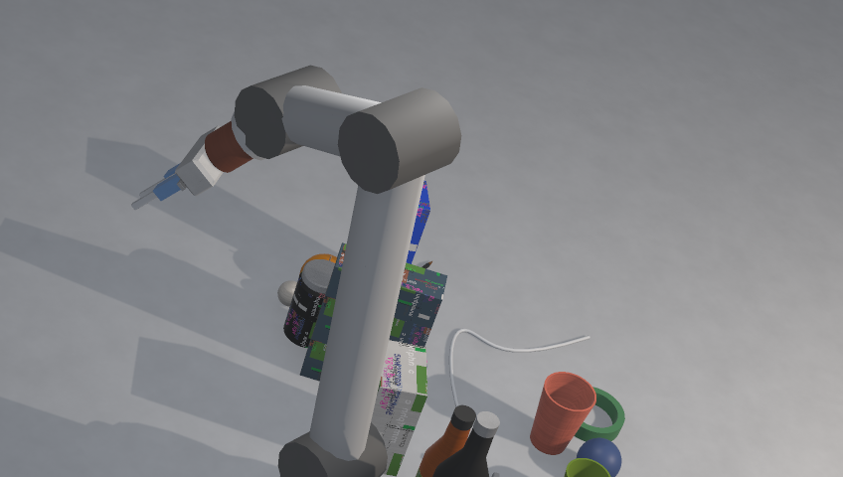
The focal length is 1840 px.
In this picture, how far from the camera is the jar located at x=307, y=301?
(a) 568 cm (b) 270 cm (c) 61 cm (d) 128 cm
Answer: b
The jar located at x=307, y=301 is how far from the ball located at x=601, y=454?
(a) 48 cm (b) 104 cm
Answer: a
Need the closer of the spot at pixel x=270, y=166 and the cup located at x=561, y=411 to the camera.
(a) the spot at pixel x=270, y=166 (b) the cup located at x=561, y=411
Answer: b
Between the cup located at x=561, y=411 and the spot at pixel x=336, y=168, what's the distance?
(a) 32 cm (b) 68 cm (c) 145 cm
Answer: b
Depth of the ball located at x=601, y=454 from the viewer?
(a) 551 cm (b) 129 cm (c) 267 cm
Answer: c
